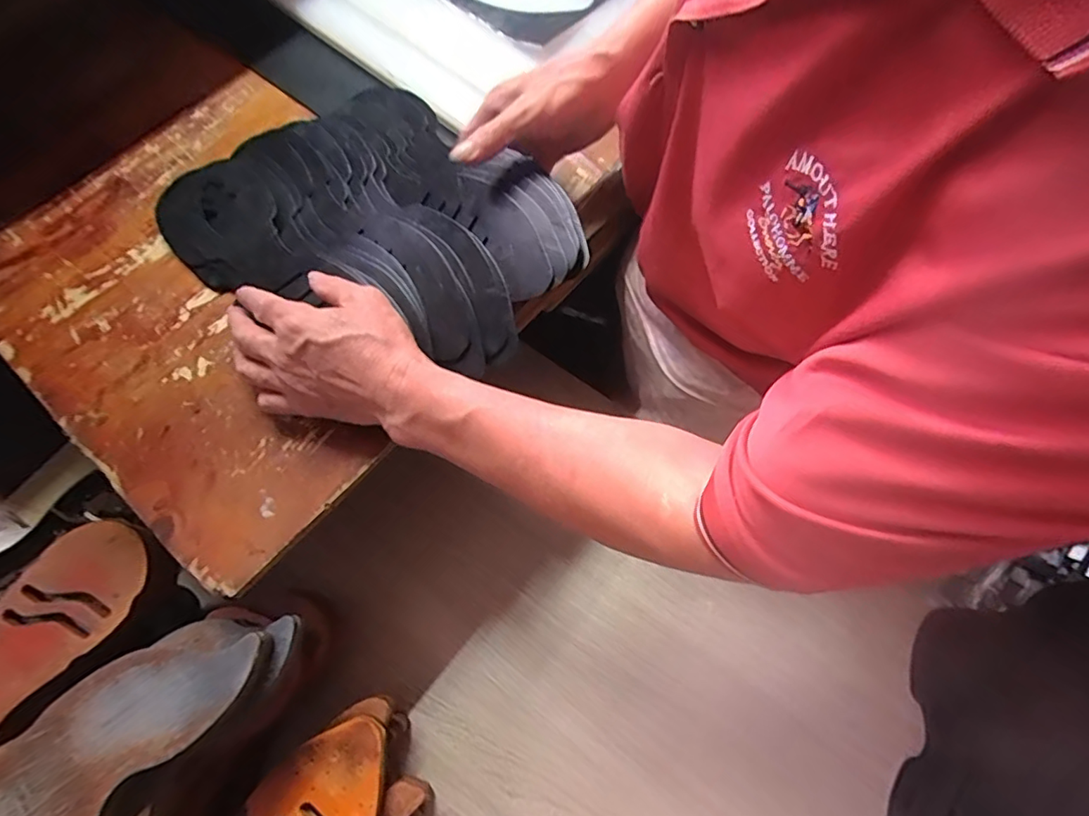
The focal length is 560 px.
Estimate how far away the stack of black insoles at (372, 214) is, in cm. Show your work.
Edges: (212, 163), (566, 279)
Physical size ≈ 29.8 cm
Apparent size = √((566 − 212)² + (279 − 163)²) = 373 px
Depth = focal length × physical size ÷ apparent size = 560 × 29.8 ÷ 373 = 44.7 cm
